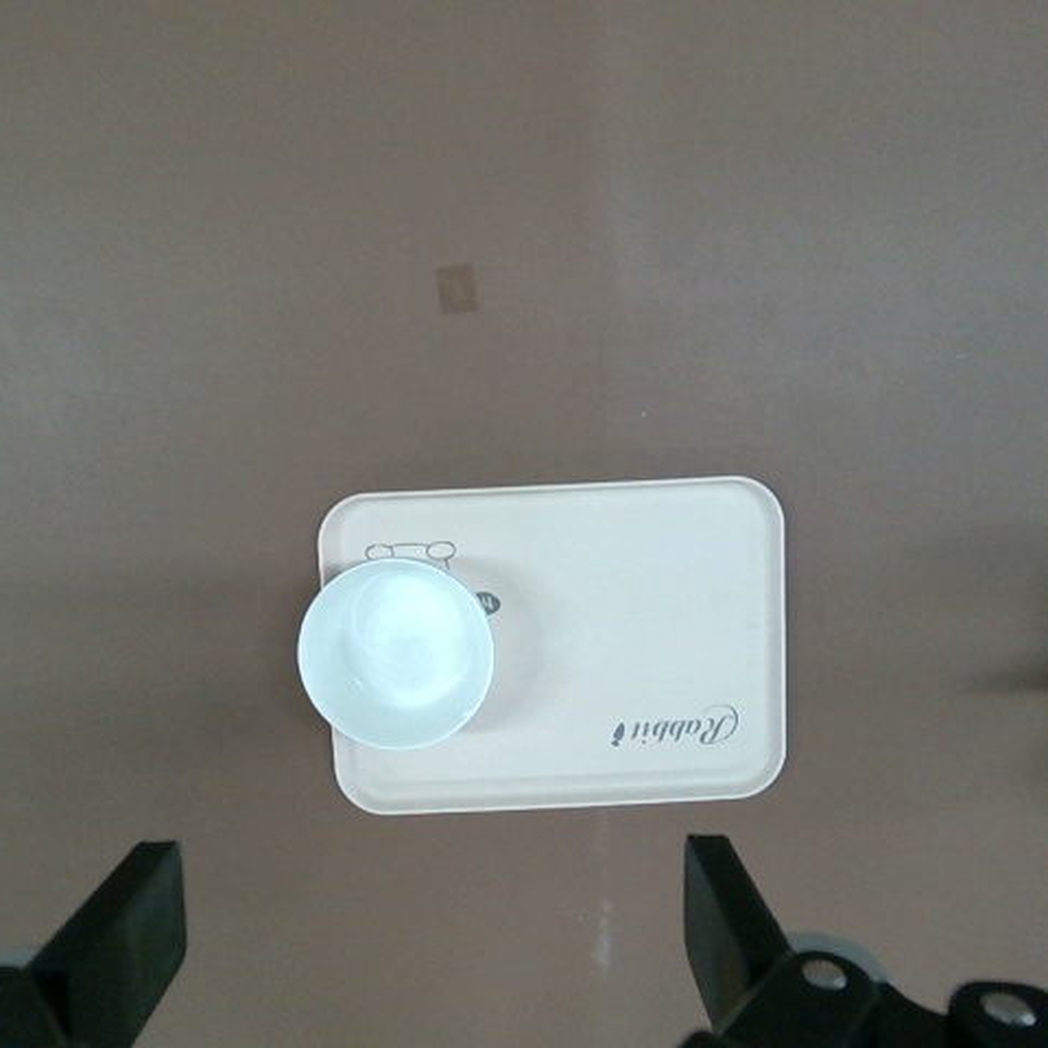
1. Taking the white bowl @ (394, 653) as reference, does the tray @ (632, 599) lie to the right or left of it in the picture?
right
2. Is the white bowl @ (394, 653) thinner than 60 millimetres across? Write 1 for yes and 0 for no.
0
